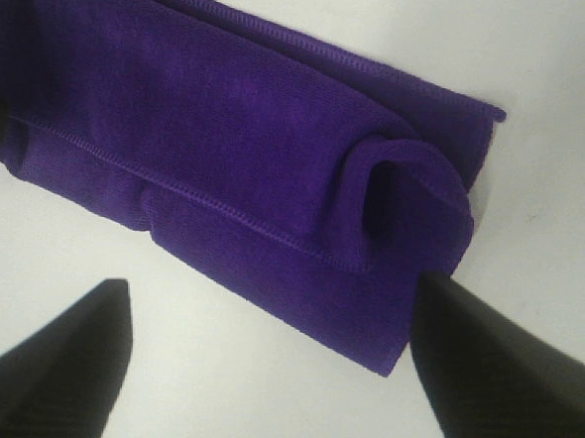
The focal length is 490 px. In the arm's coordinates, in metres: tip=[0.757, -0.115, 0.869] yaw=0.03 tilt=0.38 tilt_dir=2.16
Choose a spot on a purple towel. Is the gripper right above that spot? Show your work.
Purple towel: pixel (303, 170)
Going straight down, the gripper lands at: (315, 235)
Gap right in the picture ≈ -0.006 m
Gap up in the picture ≈ 0.032 m
Picture right, in the arm's axes = (cos(yaw), sin(yaw)) = (cos(0.03), sin(0.03)) = (1.000, 0.030)
Picture up, in the arm's axes = (-sin(yaw), cos(yaw)) = (-0.030, 1.000)
Move = gap right · picture right + gap up · picture up = -0.006 · (1.000, 0.030) + 0.032 · (-0.030, 1.000) = (-0.007, 0.032) m
Goal = tip + move = (0.757, -0.115) + (-0.007, 0.032) = (0.750, -0.083) m
Distance to move = √((-0.007)² + 0.032²) = 0.033 m
Lined up (within 0.02 m)? 0.033 ≥ 0.02, so no
